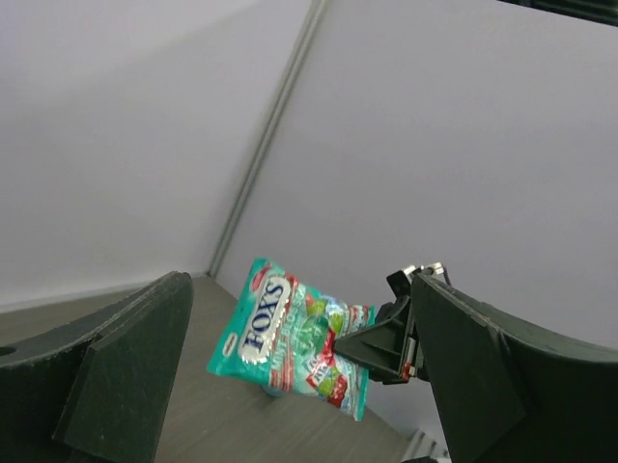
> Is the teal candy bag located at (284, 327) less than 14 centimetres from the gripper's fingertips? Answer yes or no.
No.
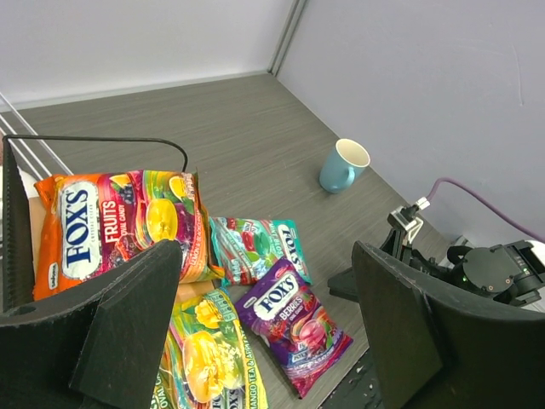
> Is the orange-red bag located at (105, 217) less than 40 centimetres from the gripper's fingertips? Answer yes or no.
Yes.
